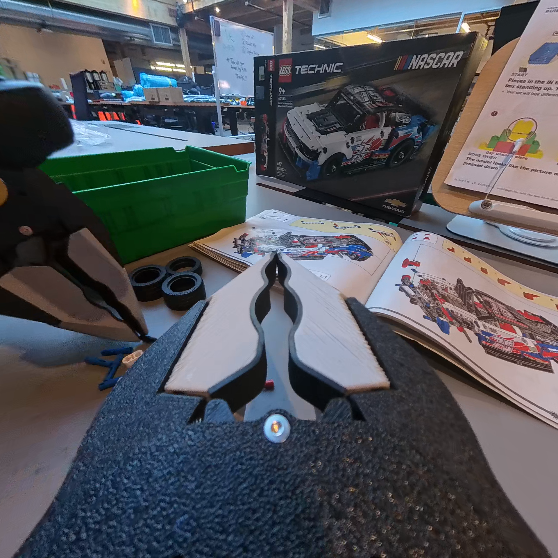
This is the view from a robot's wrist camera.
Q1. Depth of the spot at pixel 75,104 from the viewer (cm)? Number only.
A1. 234.8

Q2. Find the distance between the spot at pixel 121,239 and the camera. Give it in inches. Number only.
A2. 11.6

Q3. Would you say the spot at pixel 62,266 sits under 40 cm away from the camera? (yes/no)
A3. yes

